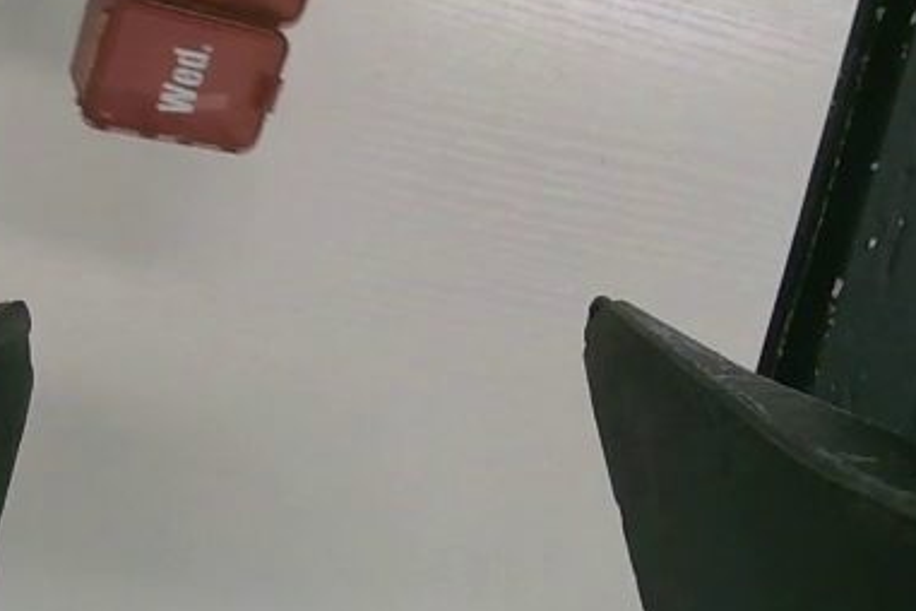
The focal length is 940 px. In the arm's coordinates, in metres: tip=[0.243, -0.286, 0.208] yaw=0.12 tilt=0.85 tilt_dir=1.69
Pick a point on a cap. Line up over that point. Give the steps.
Cap: at (164, 70)
Where the gripper would land: (318, 241)
Gap right in the image ≈ -0.029 m
Gap up in the image ≈ 0.044 m
Image right, in the arm's axes = (cos(yaw), sin(yaw)) = (cos(0.12), sin(0.12)) = (0.993, 0.120)
Image up, in the arm's axes = (-sin(yaw), cos(yaw)) = (-0.120, 0.993)
Move = gap right · image right + gap up · image up = -0.029 · (0.993, 0.120) + 0.044 · (-0.120, 0.993) = (-0.034, 0.040) m
Goal = tip + move = (0.243, -0.286) + (-0.034, 0.040) = (0.209, -0.246) m
Length of the move = √((-0.034)² + 0.040²) = 0.052 m
Already lined up (within 0.02 m)? 0.052 ≥ 0.02, so no
